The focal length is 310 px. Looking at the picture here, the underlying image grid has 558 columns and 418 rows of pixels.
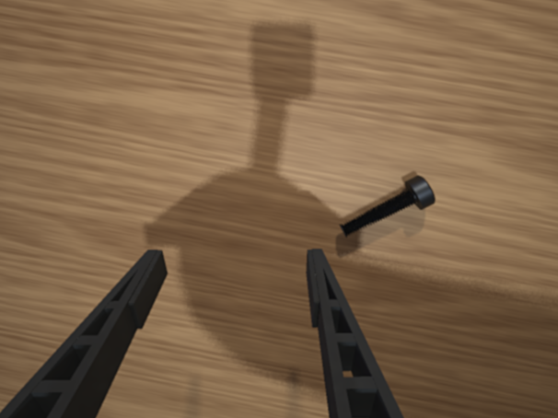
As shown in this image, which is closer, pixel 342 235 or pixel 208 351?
pixel 342 235

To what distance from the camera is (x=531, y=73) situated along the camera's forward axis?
0.167 meters

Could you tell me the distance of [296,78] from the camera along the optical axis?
0.178m

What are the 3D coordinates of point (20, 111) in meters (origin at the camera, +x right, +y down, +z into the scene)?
(-0.161, -0.061, 0.195)

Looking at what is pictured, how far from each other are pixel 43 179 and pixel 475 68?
0.891 feet

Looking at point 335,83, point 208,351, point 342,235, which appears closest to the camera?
point 335,83

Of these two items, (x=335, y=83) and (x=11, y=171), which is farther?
(x=11, y=171)

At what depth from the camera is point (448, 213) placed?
0.616 feet

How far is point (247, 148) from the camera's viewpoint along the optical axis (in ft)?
0.620

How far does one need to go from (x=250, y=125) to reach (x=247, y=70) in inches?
1.22

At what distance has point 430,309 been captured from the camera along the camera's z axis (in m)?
0.203

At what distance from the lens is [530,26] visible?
0.532 feet

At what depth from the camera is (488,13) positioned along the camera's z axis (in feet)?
0.532

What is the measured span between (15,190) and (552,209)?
13.38 inches

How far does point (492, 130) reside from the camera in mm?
175

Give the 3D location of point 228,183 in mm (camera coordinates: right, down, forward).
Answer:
(-31, -16, 195)

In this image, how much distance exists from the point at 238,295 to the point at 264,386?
75 mm
